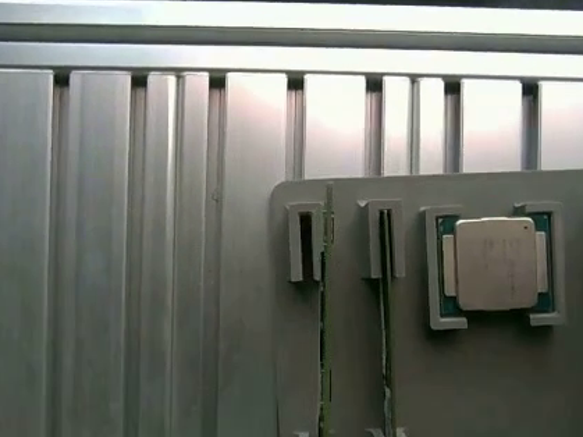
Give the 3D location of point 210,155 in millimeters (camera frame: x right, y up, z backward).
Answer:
(-41, 32, -283)

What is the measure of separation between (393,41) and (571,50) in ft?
0.306

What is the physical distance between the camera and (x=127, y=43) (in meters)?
0.288

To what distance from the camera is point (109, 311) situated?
273mm

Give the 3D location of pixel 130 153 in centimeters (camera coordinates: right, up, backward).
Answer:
(-8.2, 3.2, -28.3)

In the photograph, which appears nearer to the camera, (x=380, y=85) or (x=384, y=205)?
(x=384, y=205)

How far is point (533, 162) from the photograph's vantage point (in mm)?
284

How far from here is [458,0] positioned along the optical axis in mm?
1180

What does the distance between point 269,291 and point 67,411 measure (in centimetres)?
11.8

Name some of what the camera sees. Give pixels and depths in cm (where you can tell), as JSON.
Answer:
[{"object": "square silver processor", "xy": [496, 263], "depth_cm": 25.4}, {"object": "ram", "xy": [326, 345]}]

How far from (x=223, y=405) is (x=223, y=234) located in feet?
0.280

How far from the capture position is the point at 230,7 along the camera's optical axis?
290 millimetres

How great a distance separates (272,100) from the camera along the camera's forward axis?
0.932 ft

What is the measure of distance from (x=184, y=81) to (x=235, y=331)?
0.129 metres

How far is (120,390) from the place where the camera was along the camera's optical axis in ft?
0.882

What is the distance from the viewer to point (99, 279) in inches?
10.81

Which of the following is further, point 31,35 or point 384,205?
point 31,35
